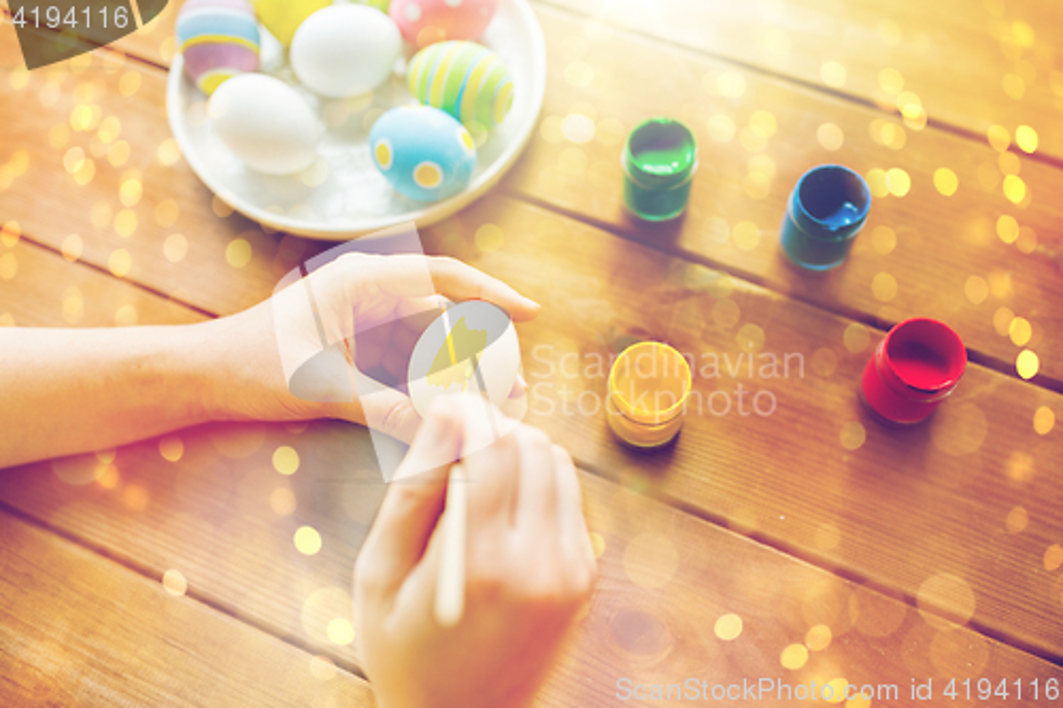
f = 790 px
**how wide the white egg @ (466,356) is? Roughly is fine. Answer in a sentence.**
It measures about 43 millimetres.

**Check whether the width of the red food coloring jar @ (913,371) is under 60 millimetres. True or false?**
True

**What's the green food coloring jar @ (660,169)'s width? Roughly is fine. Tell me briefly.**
About 36 millimetres across.

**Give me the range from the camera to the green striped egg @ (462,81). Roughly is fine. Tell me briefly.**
Somewhere near 366 millimetres.

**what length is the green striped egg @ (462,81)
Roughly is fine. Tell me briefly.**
Roughly 50 millimetres at its longest.

